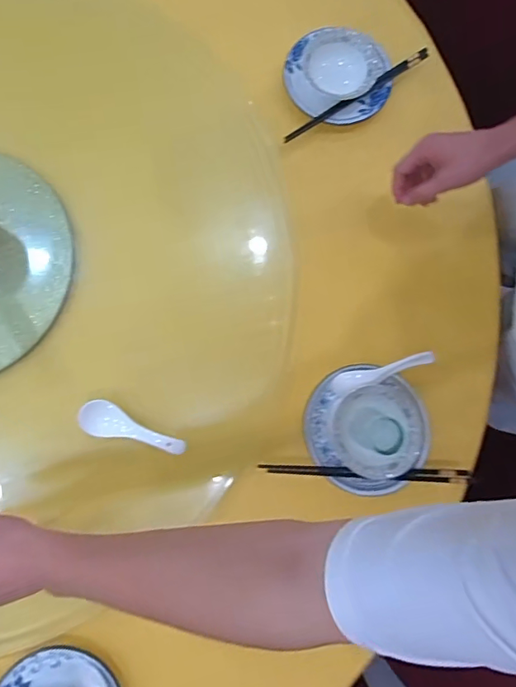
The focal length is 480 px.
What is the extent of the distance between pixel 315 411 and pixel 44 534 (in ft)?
1.201

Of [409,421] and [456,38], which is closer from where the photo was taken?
[409,421]

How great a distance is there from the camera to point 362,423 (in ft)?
2.188

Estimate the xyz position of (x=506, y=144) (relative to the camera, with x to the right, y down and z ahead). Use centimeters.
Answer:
(28.0, -22.7, 54.0)

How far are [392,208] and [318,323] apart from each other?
0.207 meters

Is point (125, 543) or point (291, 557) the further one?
point (125, 543)

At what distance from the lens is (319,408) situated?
0.683 metres

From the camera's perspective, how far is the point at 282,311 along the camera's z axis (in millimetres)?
721

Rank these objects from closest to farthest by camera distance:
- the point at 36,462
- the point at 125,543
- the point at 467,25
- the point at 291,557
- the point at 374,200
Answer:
the point at 291,557, the point at 125,543, the point at 36,462, the point at 374,200, the point at 467,25

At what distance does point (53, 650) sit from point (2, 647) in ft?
0.199

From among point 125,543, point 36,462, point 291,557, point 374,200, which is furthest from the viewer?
point 374,200

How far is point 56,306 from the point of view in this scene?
632mm

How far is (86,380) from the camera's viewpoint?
656mm

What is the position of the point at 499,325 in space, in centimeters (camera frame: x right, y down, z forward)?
(34.5, -3.3, 73.2)

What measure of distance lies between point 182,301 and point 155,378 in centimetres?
11.8

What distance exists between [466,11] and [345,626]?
41.42 inches

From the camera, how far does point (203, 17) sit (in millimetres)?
731

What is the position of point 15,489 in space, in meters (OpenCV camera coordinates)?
(-0.318, 0.186, 0.634)

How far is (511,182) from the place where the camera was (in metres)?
0.737

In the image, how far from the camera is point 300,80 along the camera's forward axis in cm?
69.9

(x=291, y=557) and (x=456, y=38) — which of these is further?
(x=456, y=38)

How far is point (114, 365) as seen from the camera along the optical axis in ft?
2.200

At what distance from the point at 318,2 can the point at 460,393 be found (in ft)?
2.210
